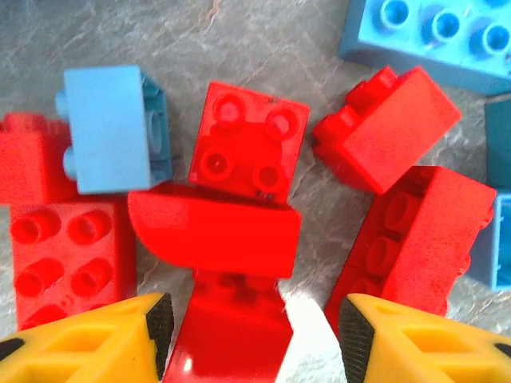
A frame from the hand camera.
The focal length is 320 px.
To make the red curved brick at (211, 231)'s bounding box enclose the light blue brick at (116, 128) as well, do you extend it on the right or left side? Left
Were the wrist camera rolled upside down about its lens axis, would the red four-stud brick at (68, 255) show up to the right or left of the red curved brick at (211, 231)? Right
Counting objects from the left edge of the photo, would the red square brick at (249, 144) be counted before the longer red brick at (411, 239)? Yes
